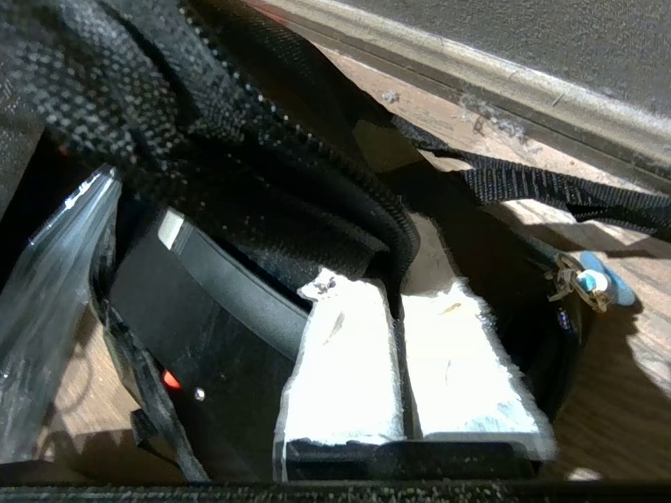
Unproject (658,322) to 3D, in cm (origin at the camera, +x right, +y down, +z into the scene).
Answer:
(20.8, 4.6, 28.4)

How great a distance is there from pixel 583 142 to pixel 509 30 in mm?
94

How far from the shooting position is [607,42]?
239 mm

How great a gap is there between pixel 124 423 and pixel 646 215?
0.567 meters

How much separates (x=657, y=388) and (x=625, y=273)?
0.246ft

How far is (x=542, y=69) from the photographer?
30.0cm

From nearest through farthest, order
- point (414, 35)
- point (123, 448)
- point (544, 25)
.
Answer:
point (544, 25), point (414, 35), point (123, 448)

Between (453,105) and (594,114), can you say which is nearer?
(594,114)

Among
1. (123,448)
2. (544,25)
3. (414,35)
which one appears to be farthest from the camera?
(123,448)

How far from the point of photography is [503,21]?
0.287 m

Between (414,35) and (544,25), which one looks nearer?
(544,25)

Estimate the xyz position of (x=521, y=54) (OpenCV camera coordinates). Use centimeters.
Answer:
(12.6, -13.5, 30.4)

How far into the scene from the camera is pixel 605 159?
1.008 ft

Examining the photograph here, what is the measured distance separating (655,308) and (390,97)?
27.6 centimetres

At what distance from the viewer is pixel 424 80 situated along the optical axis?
0.404m

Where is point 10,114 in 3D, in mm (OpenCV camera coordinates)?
(-369, -155, 518)

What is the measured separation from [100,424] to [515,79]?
587 mm

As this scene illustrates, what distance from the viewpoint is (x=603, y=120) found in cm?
29.0

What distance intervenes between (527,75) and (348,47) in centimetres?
20.5

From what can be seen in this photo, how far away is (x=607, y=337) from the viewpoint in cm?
29.7

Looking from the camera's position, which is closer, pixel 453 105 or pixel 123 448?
pixel 453 105

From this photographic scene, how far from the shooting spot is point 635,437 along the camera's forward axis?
283 millimetres

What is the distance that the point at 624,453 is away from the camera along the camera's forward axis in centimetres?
28.5
